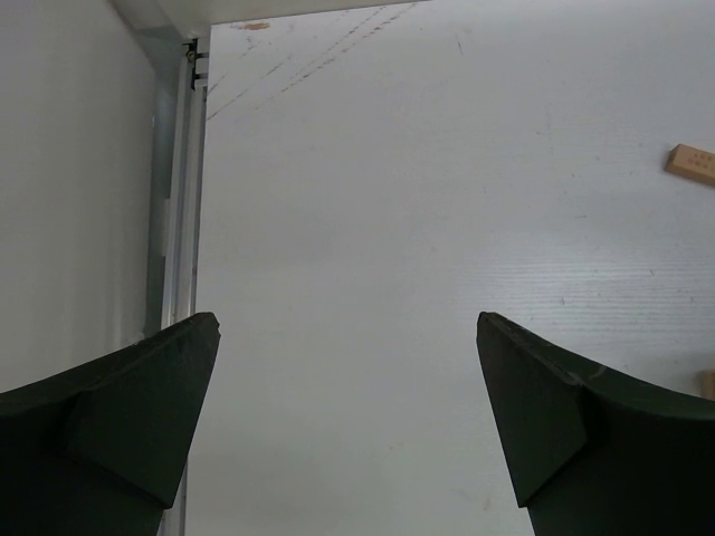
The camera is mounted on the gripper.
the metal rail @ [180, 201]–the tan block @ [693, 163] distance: 54 centimetres
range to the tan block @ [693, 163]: 42 centimetres
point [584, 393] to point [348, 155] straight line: 42 centimetres
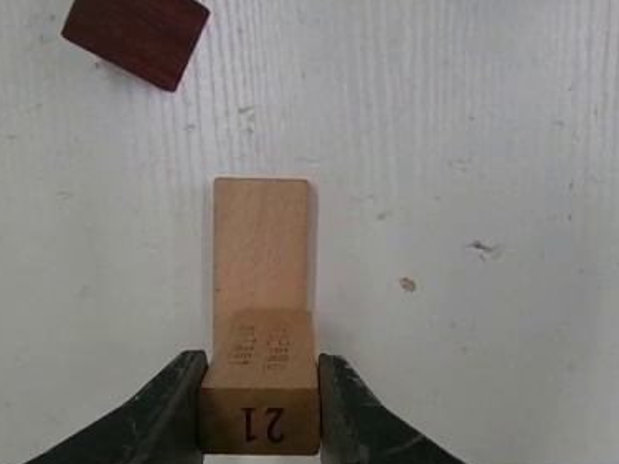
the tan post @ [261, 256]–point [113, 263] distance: 5 centimetres
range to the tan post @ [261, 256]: 21 centimetres
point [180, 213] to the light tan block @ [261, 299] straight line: 4 centimetres
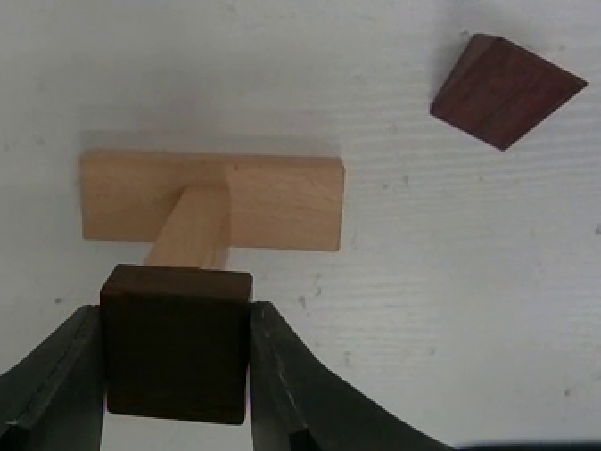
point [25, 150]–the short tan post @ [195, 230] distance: 9 centimetres
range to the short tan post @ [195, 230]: 20 centimetres
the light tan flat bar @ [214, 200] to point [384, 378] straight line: 10 centimetres
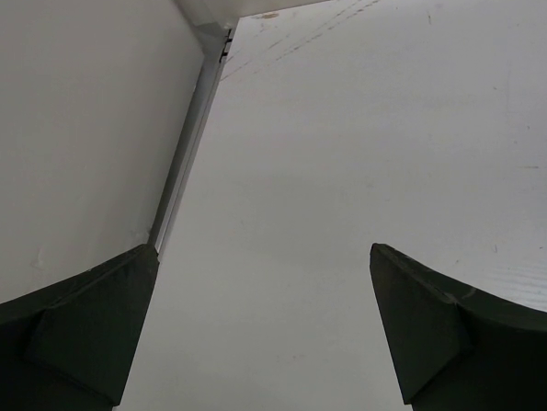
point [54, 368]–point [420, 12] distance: 52 centimetres
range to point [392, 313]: 12 centimetres
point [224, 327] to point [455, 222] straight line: 26 centimetres
